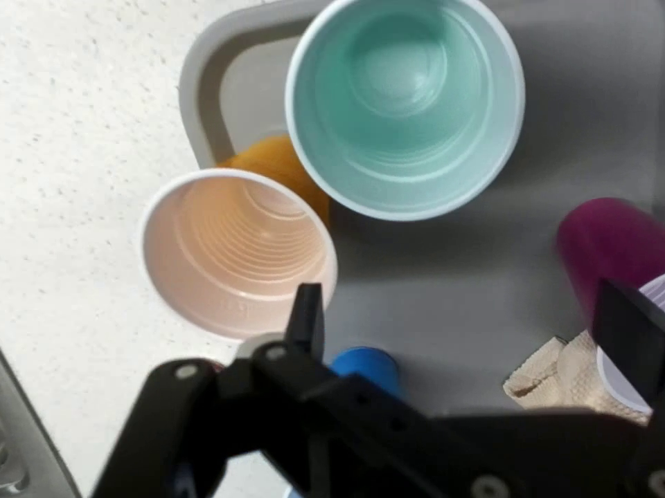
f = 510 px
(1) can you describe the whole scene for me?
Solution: a black gripper is reaching over a grey tray that sits on a pale speckled counter. several colourful plastic cups are in and around the tray, some upright and some tipped over. there's also a beige piece of cloth on the right and a bit of metal in the bottom left corner.
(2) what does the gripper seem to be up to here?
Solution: it looks like it's picking up or sorting plastic cups around a grey tray.
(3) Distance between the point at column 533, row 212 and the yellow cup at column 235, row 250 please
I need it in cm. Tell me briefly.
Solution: That's roughly 19.4 cm.
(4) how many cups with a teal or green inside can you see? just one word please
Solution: one
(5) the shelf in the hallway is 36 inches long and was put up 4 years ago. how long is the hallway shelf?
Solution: 36 inches
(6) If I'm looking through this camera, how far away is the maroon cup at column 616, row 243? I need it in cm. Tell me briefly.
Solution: Somewhere near 26.4 cm.
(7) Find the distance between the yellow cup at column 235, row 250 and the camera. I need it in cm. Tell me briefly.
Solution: Looks like 29.3 cm.
